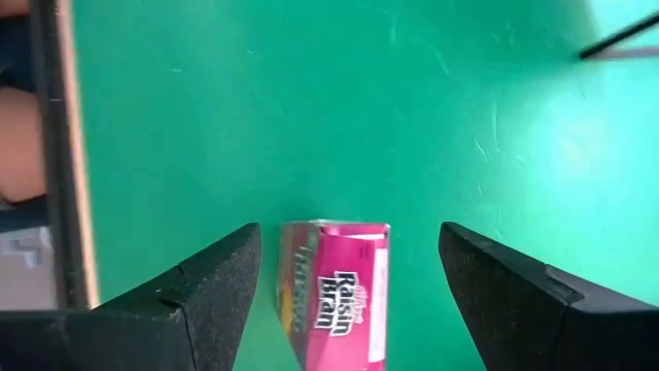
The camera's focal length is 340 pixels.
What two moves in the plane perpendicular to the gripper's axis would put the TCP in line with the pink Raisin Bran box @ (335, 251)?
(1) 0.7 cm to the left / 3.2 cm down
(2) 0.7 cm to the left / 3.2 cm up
(1) 0.7 cm to the left / 3.2 cm down
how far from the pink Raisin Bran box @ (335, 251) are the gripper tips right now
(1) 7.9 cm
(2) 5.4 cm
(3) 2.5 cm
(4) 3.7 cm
(2) 5.4 cm
